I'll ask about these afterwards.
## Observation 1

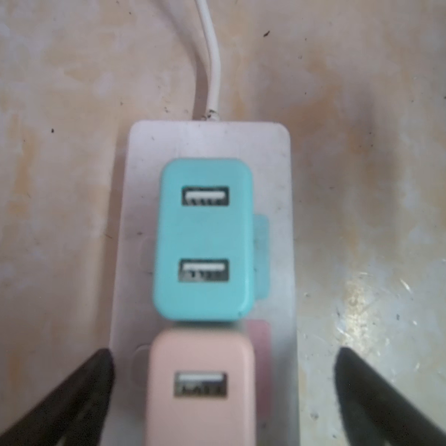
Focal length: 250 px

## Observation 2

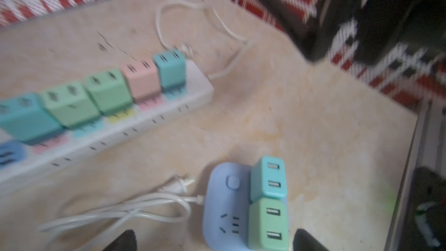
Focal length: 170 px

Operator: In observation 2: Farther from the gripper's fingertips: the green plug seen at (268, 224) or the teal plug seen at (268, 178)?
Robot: The teal plug.
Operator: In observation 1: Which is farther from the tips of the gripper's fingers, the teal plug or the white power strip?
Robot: The white power strip.
